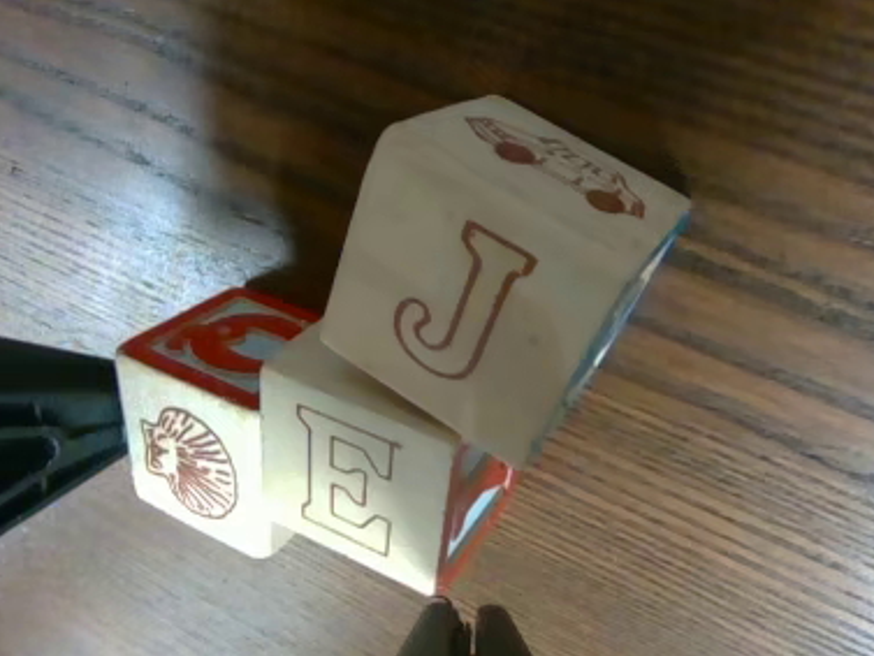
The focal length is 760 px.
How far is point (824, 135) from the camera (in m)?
0.087
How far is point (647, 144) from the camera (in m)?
0.096
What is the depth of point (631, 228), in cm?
8.1
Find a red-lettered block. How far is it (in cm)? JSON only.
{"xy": [193, 360], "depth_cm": 11.7}
